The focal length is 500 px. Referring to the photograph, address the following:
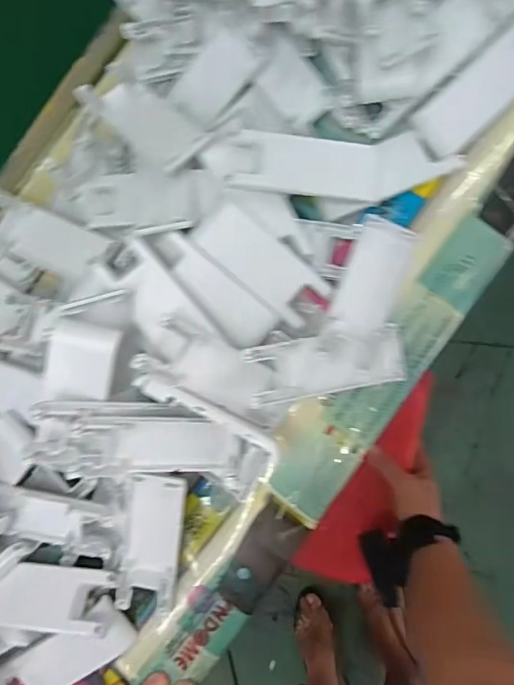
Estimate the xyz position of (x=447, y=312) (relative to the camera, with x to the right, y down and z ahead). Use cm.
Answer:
(13.2, -2.1, 33.9)

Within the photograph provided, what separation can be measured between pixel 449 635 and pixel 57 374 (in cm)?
37.1

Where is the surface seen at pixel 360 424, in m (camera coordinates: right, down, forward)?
(0.072, 0.057, 0.350)

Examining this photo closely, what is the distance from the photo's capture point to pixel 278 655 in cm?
107.3

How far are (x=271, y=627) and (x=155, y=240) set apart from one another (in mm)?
990

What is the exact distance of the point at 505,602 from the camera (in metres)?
0.994

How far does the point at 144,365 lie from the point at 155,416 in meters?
0.034

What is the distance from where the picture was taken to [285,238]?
0.333 metres

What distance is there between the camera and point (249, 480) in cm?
34.7

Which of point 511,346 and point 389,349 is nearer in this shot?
point 389,349

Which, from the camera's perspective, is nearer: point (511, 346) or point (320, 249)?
point (320, 249)

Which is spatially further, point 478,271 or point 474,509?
point 474,509

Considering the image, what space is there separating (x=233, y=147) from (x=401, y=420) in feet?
1.258

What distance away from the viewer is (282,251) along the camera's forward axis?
13.09 inches

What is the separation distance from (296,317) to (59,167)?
0.696 ft

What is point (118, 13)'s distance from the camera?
0.375m

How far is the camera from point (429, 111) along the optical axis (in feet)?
1.059

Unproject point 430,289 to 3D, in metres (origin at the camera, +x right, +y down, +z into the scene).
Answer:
(0.120, -0.037, 0.338)

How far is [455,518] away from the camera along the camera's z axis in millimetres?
1014

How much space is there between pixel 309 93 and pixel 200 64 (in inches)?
3.16

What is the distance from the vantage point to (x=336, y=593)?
1.074 metres
